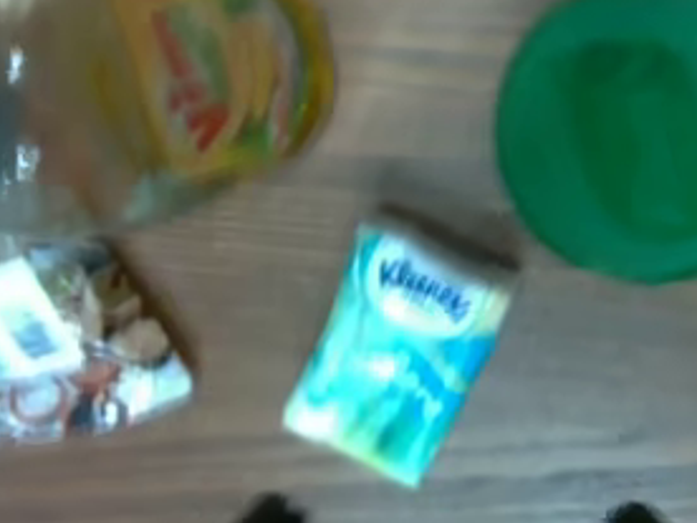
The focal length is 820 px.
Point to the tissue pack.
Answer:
[402,352]

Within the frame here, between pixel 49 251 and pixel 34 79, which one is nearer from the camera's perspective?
pixel 34 79

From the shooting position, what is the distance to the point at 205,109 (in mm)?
180

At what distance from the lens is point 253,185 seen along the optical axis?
0.279 m

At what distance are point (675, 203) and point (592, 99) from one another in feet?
0.090

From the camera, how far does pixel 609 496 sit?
0.277 metres

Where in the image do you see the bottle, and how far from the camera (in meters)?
[56,109], 0.138 meters

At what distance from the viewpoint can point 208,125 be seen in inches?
7.09

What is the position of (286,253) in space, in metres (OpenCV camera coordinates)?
(-0.019, -0.003, 0.283)

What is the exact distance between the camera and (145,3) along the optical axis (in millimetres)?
168

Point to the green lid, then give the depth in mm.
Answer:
(652, 120), 158 mm

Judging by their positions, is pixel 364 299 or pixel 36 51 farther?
pixel 364 299

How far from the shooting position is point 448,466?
0.953 feet

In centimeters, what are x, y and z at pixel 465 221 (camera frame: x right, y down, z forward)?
(3.9, -1.3, 26.2)

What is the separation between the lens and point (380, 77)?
0.257 m

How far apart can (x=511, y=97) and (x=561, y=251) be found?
0.113 ft

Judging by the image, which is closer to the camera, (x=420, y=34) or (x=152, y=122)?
(x=152, y=122)

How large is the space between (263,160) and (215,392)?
0.114 metres

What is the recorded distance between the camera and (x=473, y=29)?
24.4 cm

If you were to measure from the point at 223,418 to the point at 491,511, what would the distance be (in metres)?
0.103
